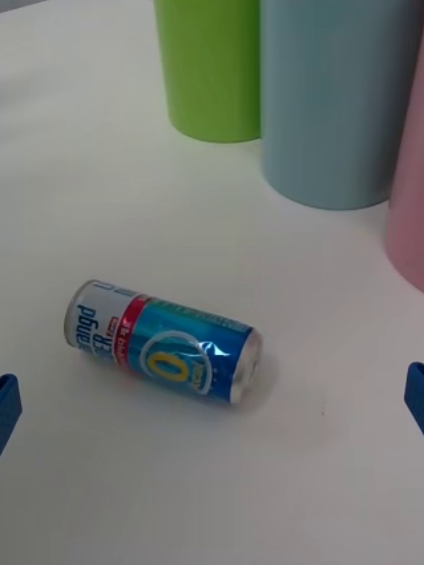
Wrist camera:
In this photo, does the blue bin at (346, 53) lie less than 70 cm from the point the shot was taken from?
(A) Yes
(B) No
A
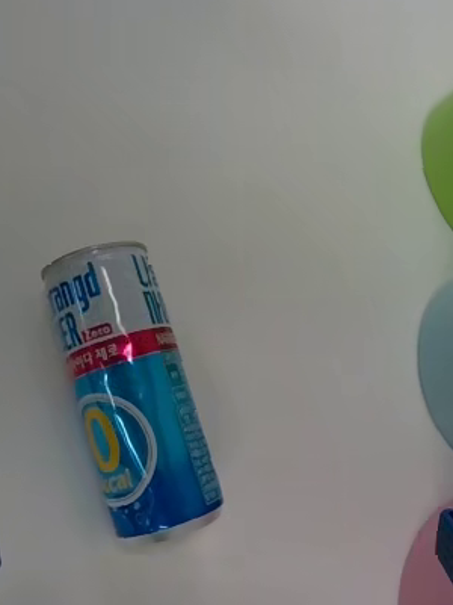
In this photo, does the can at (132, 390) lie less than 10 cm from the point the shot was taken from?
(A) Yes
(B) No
B
